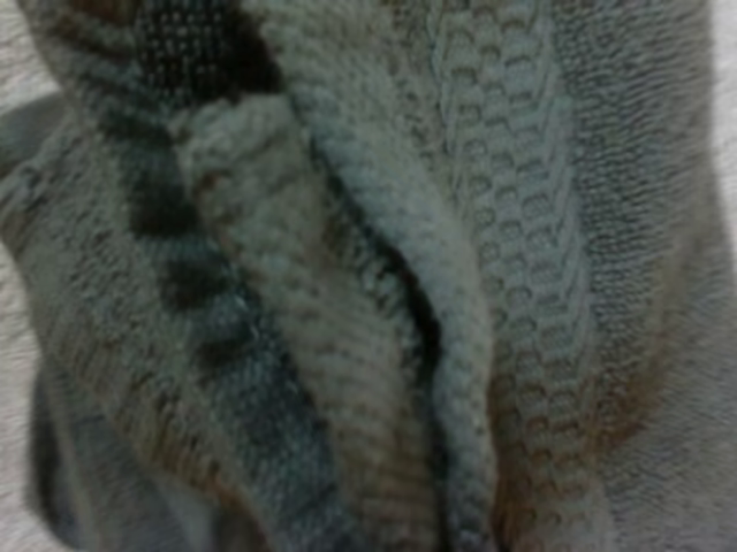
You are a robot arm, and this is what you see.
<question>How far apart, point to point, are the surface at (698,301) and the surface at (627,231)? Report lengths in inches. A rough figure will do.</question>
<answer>1in.</answer>
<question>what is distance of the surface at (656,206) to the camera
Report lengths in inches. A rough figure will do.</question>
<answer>6in.</answer>
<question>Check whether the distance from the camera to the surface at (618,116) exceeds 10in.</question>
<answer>No.</answer>
